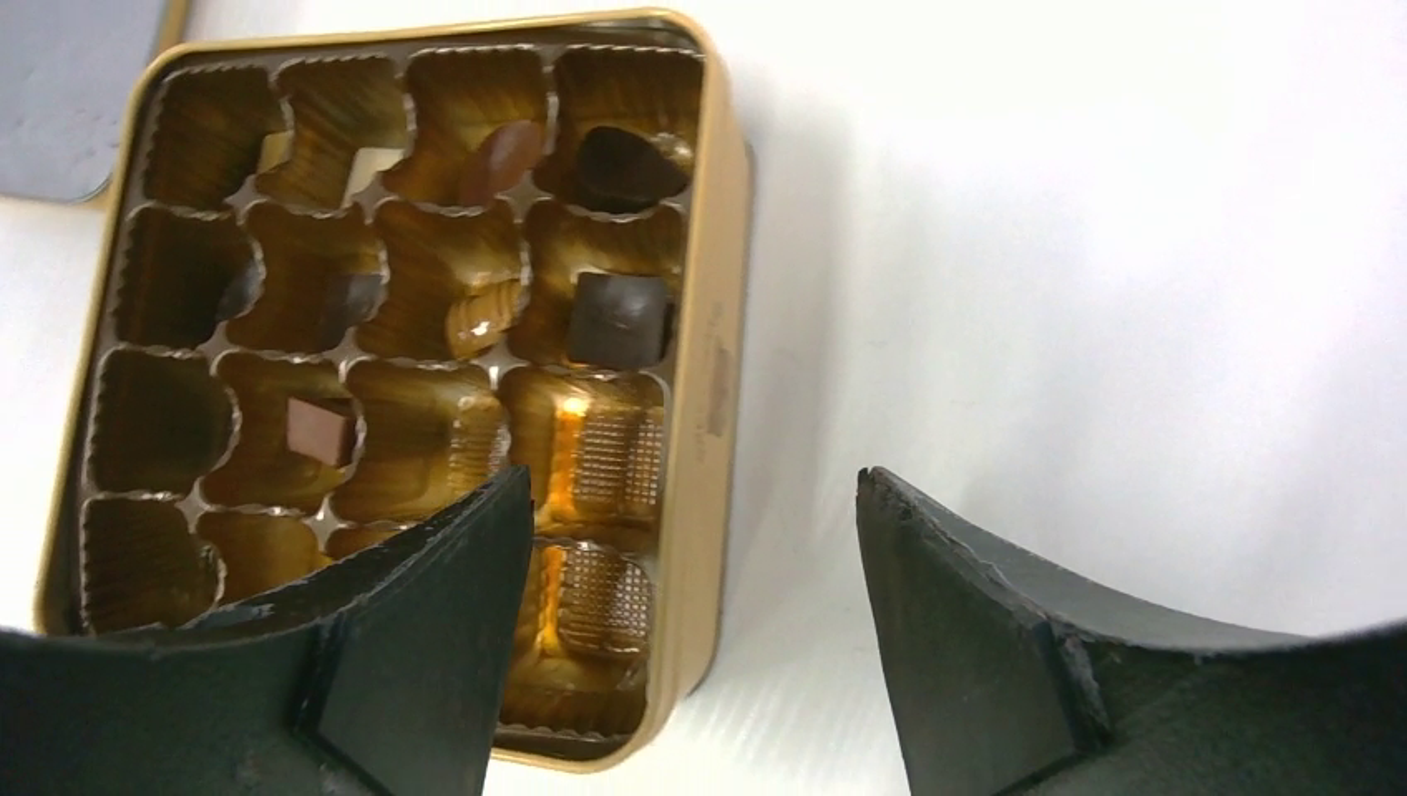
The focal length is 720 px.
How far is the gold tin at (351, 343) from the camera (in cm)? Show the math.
True span ≈ 18.2 cm
Opposite edges: (91, 298), (733, 411)
Apparent span = √((733 - 91)² + (411 - 298)²) = 652 px
Depth = focal length · true span / apparent span = 720 · 18.2 / 652 = 20.1 cm
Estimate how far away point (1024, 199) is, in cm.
20.0
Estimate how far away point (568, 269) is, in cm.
19.4
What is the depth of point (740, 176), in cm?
20.0
